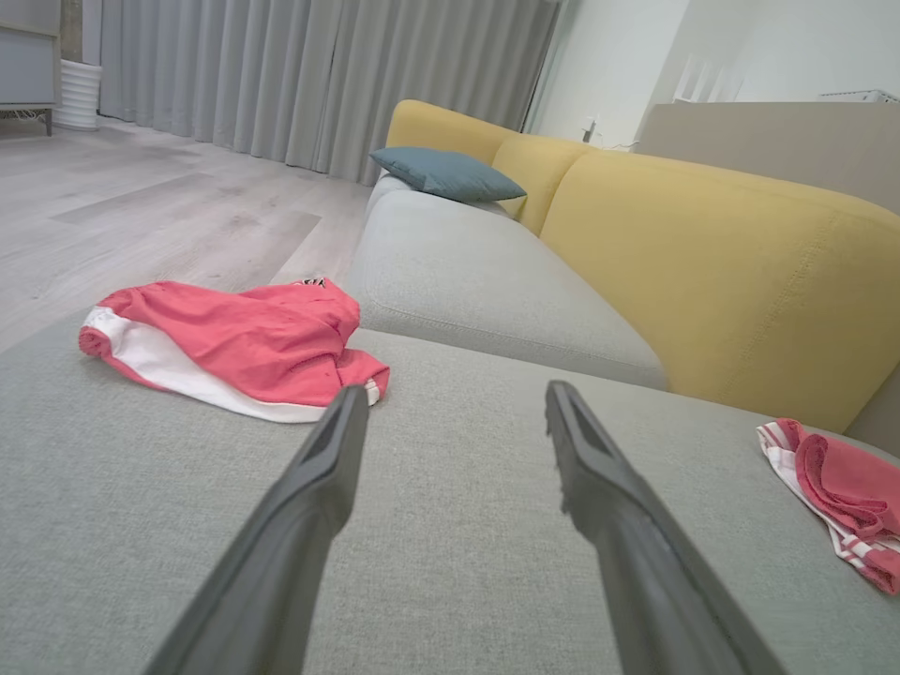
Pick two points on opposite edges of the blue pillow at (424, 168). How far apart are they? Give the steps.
True span ≈ 64.7 cm
Endpoints: (370, 156), (525, 192)
Span in pixels = √((525 - 370)² + (192 - 156)²) = 159 px
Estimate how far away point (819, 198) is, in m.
0.696
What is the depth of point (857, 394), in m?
0.753
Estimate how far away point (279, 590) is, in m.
0.062
